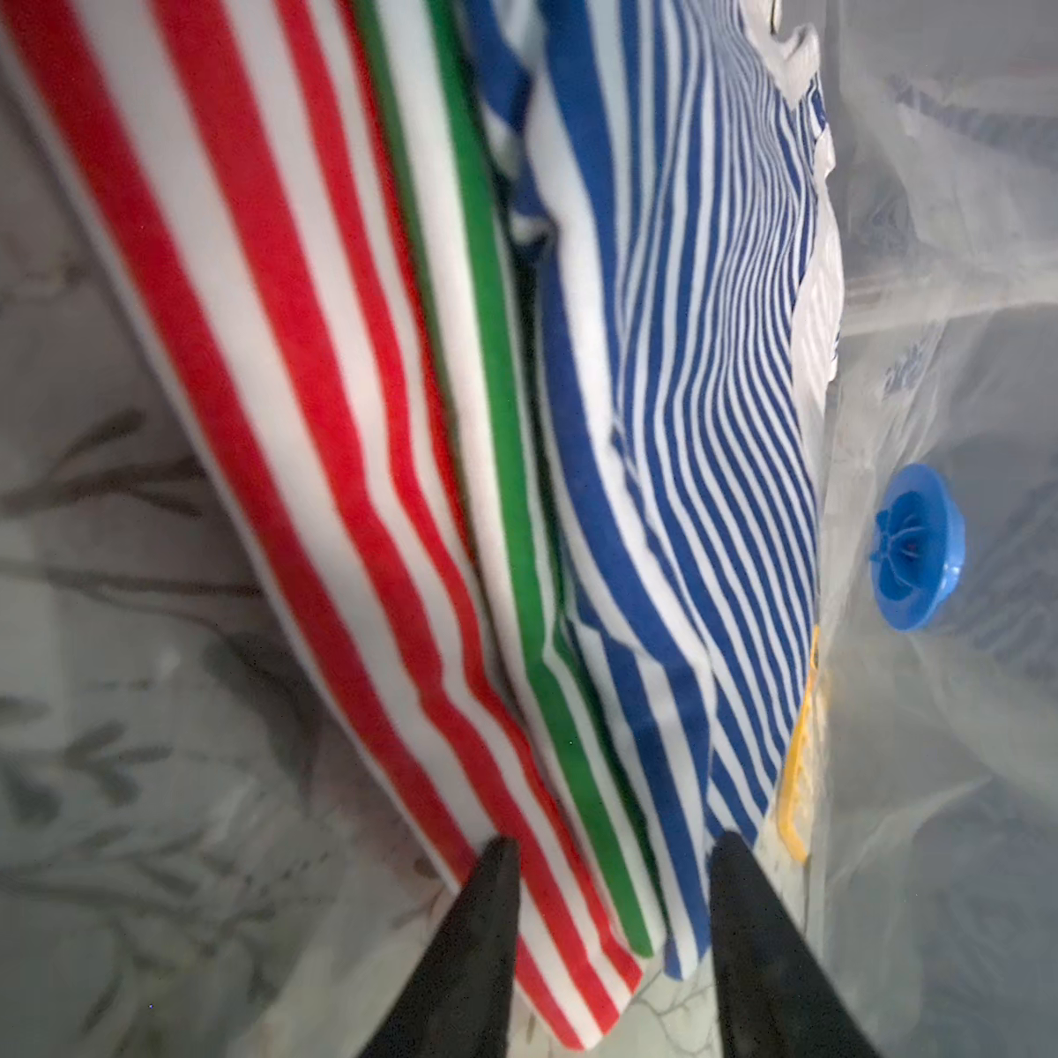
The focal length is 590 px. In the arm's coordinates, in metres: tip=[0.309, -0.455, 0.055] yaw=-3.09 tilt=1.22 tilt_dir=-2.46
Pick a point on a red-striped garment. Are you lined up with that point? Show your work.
Red-striped garment: at (274, 122)
Where the gripper would land, going straight down: (547, 851)
Error right in the image ≈ -0.062 m
Error up in the image ≈ 0.076 m
Image right, in the arm's axes = (cos(yaw), sin(yaw)) = (cos(-3.09), sin(-3.09)) = (-0.999, -0.052)
Image up, in the arm's axes = (-sin(yaw), cos(yaw)) = (0.052, -0.999)
Move = error right · image right + error up · image up = -0.062 · (-0.999, -0.052) + 0.076 · (0.052, -0.999) = (0.066, -0.073) m
New position = tip + move = (0.309, -0.455) + (0.066, -0.073) = (0.375, -0.528) m
Distance to move = √(0.066² + (-0.073)²) = 0.098 m
Lined up (within 0.02 m)? 0.098 ≥ 0.02, so no
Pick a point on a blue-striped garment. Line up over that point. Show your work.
Blue-striped garment: at (651, 112)
Where the gripper would land, going straight down: (547, 851)
Error right in the image ≈ -0.026 m (measured in the arm's xy plane; from this camera angle, the point appears right of the landing spot)
Error up in the image ≈ 0.097 m
Image right, in the arm's axes = (cos(yaw), sin(yaw)) = (cos(-3.09), sin(-3.09)) = (-0.999, -0.052)
Image up, in the arm's axes = (-sin(yaw), cos(yaw)) = (0.052, -0.999)
Move = error right · image right + error up · image up = -0.026 · (-0.999, -0.052) + 0.097 · (0.052, -0.999) = (0.031, -0.096) m
New position = tip + move = (0.309, -0.455) + (0.031, -0.096) = (0.340, -0.551) m
Distance to move = √(0.031² + (-0.096)²) = 0.101 m
Already lined up (within 0.02 m)? 0.101 ≥ 0.02, so no
